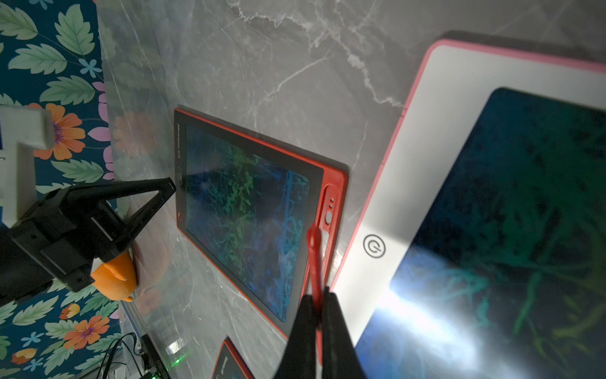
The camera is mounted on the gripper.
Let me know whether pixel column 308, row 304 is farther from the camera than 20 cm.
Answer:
nope
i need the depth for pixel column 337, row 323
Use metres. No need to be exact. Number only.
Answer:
0.07
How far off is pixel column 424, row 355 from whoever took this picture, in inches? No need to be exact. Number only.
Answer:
4
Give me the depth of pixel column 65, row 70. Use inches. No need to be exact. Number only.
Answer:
16
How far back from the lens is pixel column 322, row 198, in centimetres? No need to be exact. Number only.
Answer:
14
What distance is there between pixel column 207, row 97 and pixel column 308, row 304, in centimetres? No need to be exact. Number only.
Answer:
19
